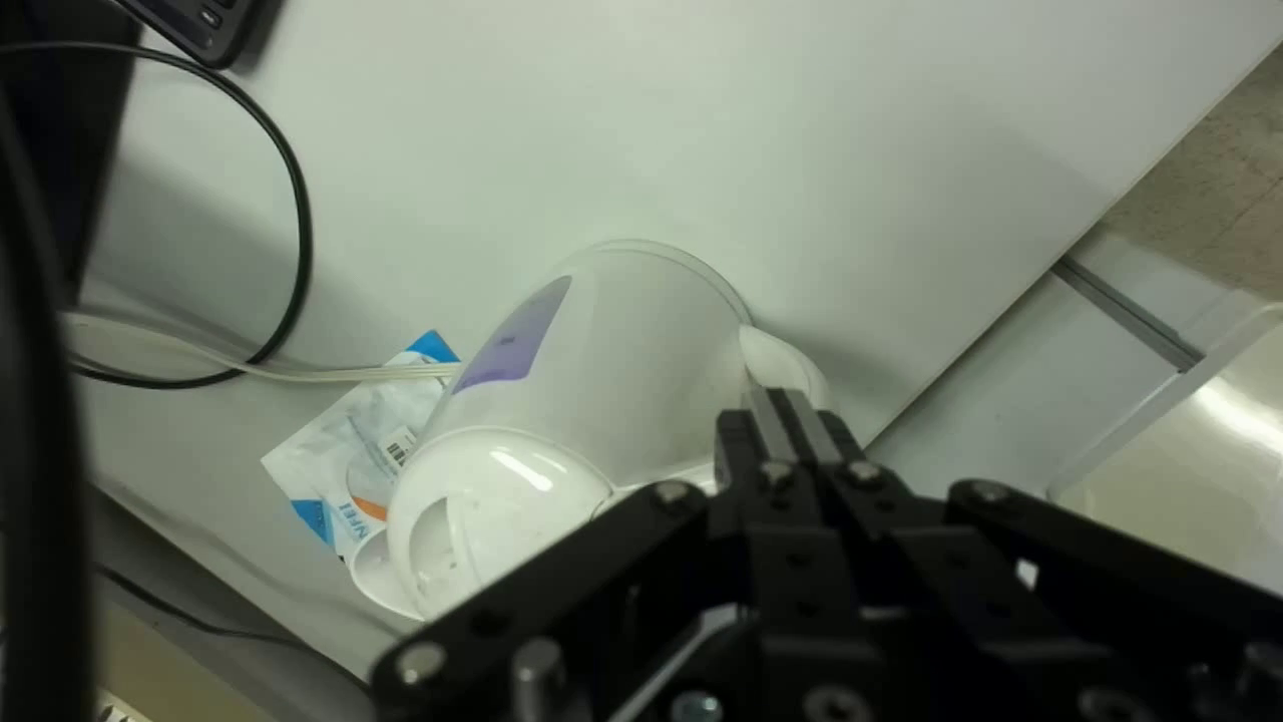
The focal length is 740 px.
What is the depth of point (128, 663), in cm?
54.9
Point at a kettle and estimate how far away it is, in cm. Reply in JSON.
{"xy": [585, 399], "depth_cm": 28.3}
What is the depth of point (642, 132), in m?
0.44
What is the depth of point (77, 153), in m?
0.53
